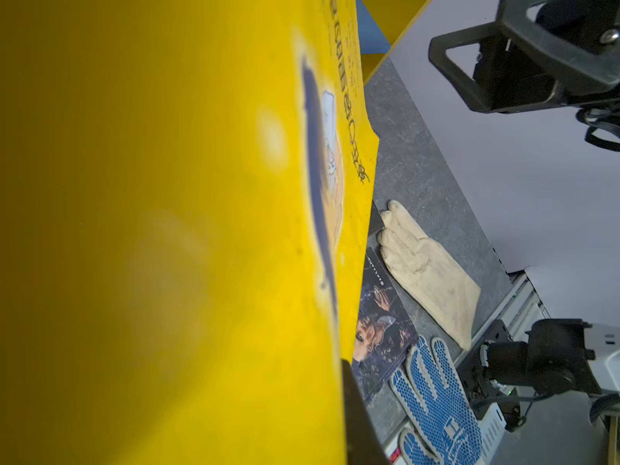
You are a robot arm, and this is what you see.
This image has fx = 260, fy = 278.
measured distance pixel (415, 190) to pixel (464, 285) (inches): 7.8
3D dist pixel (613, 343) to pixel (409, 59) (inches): 26.5
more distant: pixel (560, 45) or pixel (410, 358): pixel (410, 358)
